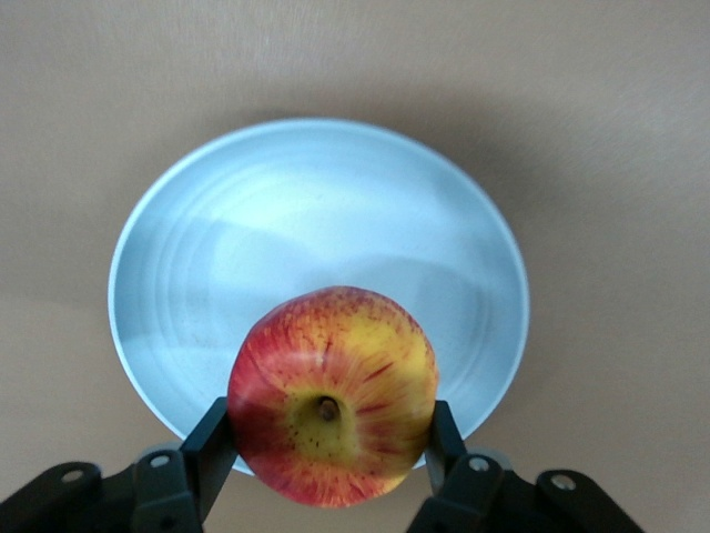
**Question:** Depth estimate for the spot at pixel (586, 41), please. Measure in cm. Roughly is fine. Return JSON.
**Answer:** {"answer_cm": 18}

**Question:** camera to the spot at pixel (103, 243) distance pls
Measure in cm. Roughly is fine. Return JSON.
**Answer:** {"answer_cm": 22}

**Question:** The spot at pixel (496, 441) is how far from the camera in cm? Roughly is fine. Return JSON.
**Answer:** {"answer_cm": 27}

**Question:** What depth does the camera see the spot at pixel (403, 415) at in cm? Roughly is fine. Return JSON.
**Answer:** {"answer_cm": 13}

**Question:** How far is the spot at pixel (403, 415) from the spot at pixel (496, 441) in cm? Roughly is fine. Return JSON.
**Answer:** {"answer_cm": 17}

